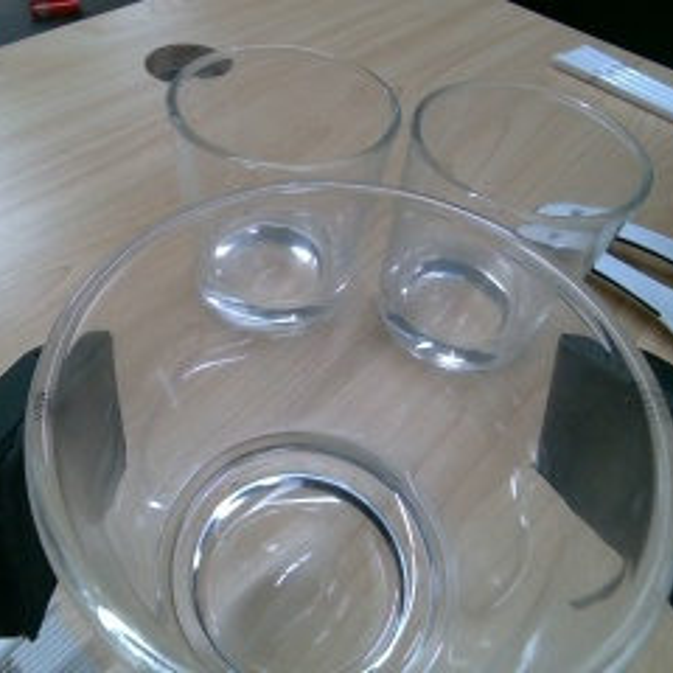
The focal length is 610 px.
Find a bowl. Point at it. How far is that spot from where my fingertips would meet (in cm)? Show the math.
Where the fingertips would meet: at (328, 376), depth ≈ 11.4 cm
Bowl: at (329, 503), depth ≈ 13.3 cm
Forward = object depth − fingertip depth = 13.3 − 11.4 = 1.9 cm
Right of the fingertips ≈ 0.2 cm
Down from the fingertips ≈ 2.9 cm
Straight-line distance = √(forward² + right² + down²) = √(1.9² + 0.2² + 2.9²) = 3.5 cm
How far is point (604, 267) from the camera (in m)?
0.259
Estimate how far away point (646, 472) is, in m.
0.071
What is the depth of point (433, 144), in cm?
21.0
